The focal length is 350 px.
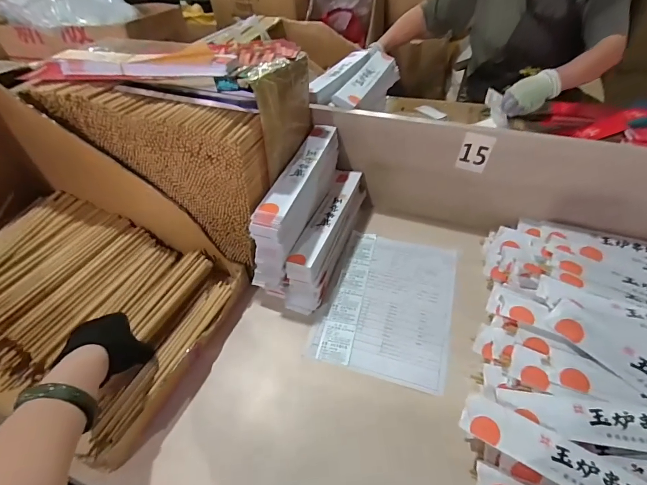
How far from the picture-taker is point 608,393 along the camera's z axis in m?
0.391

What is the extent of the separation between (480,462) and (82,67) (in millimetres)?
783

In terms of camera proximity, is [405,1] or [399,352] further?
[405,1]

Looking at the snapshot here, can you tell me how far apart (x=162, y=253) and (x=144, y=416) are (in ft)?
0.902

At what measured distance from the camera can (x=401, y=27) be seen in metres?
1.088

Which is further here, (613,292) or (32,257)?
(32,257)

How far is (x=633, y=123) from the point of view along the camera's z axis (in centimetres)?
89.3

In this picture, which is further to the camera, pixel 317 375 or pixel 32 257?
pixel 32 257

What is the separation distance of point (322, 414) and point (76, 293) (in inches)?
16.37

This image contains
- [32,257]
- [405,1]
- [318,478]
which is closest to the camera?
[318,478]

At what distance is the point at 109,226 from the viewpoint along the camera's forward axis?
61.0cm

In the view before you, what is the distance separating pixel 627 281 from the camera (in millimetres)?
503

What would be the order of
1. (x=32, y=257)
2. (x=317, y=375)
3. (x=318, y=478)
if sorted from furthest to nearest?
(x=32, y=257)
(x=317, y=375)
(x=318, y=478)

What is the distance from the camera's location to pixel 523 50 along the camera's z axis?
1.054 meters

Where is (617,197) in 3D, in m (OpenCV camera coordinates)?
(0.704, -0.107, 0.829)

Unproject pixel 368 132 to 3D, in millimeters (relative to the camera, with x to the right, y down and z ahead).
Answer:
(91, -222, 699)

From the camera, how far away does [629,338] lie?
42.0 centimetres

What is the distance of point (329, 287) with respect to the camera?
0.611 metres

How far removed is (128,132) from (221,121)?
0.507 feet

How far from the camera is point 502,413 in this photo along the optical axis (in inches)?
15.24

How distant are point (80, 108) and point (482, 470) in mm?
735

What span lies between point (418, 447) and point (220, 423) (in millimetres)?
249

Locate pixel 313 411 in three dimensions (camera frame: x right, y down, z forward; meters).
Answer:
(-0.013, 0.219, 0.448)
